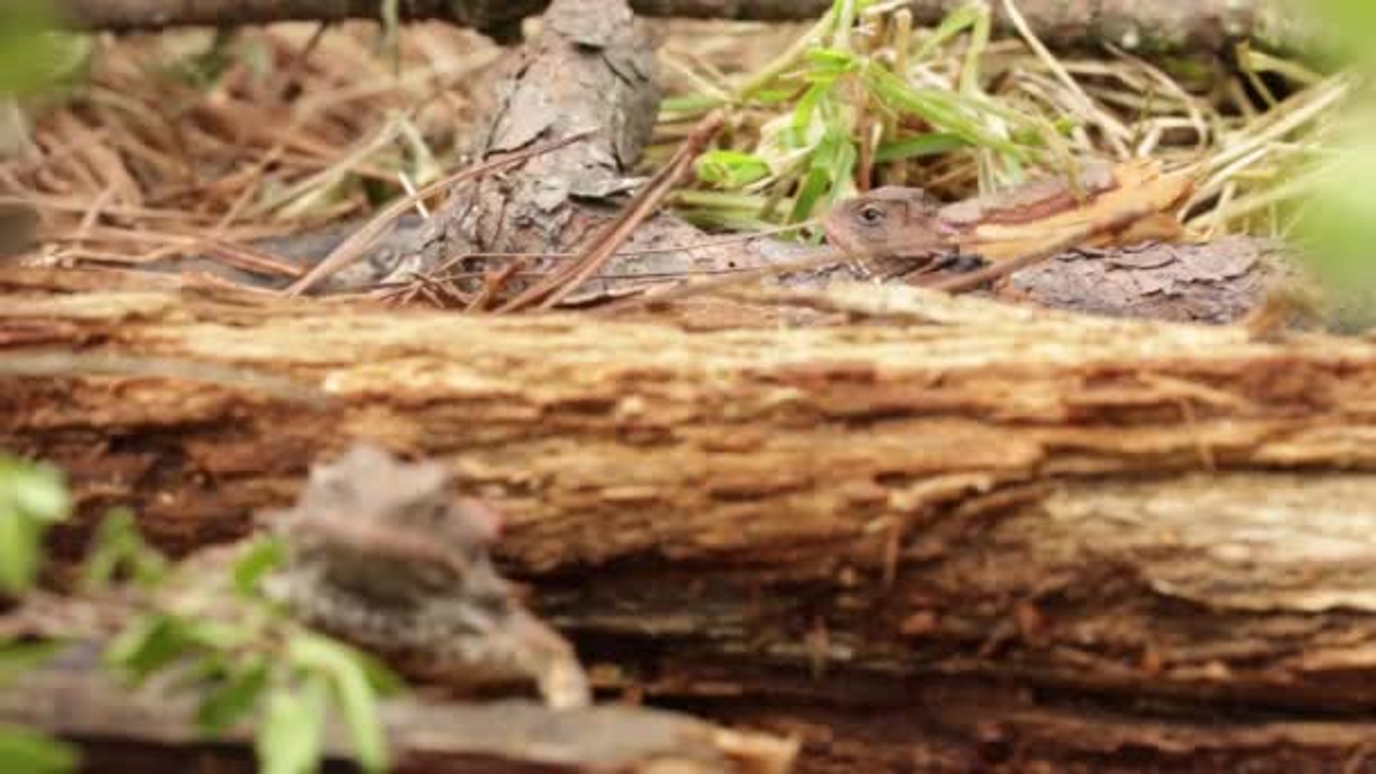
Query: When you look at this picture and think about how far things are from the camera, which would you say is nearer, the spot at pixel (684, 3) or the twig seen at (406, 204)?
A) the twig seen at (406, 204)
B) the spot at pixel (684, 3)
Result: A
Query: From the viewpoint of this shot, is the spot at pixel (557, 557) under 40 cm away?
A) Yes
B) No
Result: A
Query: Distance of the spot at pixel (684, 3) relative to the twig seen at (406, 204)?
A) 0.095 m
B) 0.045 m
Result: A
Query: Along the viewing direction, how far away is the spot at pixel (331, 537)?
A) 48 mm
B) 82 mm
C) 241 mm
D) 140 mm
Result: C
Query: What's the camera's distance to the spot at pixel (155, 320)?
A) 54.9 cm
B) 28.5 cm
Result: B
